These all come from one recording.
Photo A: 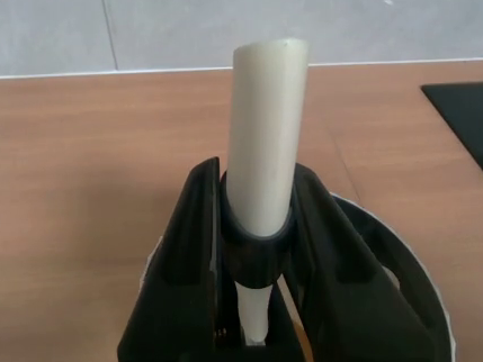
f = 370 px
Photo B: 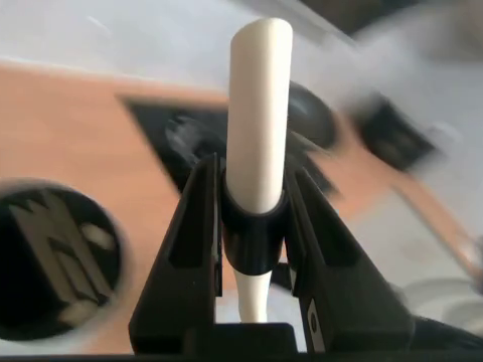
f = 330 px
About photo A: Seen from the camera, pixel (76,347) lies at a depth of 315 mm.
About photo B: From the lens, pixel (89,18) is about 642 mm away.
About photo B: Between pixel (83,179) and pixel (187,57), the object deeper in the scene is pixel (187,57).
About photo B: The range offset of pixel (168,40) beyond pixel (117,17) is 124 mm.
